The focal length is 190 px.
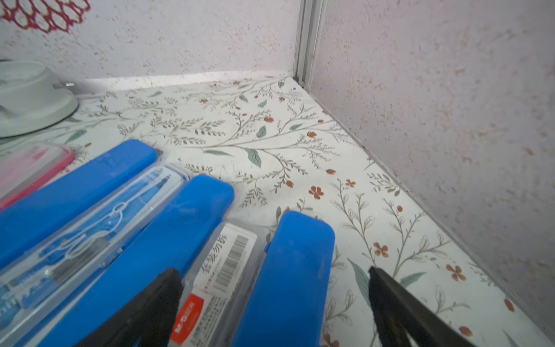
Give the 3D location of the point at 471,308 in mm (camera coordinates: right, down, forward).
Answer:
(156, 102, 154)

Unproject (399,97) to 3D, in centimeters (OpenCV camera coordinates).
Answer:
(17.6, -9.7, 27.5)

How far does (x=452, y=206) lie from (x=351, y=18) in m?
0.31

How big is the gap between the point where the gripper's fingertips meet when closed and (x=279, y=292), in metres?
0.06

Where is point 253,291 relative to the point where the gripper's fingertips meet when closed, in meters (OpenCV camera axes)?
(-0.016, 0.031, 0.047)

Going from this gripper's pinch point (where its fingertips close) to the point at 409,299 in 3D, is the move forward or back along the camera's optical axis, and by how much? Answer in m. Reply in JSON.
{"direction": "back", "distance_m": 0.022}

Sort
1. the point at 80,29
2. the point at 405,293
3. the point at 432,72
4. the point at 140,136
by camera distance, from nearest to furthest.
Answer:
the point at 405,293, the point at 432,72, the point at 140,136, the point at 80,29

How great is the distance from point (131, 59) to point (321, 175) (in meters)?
0.42

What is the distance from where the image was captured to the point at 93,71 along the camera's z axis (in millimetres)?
373

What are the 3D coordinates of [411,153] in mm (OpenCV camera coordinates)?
(190, -24, 271)

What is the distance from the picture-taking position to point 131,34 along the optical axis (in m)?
0.36

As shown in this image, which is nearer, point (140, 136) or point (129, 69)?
point (140, 136)

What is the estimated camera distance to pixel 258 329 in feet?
0.41

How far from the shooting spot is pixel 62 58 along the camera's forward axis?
0.35 meters

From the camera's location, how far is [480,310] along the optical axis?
6.05 inches

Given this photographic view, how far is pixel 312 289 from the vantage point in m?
0.14

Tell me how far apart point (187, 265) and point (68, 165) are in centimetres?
21.8

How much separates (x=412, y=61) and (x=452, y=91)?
0.207ft

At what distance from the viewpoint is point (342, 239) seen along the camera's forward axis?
0.19 metres

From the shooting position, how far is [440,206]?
0.807 feet

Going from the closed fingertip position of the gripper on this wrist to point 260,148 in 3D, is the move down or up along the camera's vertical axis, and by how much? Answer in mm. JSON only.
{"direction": "up", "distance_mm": 81}

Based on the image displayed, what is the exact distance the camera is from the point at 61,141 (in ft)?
0.88

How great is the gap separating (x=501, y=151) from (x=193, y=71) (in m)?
0.51

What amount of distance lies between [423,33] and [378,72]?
0.230ft

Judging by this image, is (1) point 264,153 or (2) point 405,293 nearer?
(2) point 405,293

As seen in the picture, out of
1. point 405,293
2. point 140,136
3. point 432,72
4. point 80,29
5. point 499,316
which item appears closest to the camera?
point 405,293
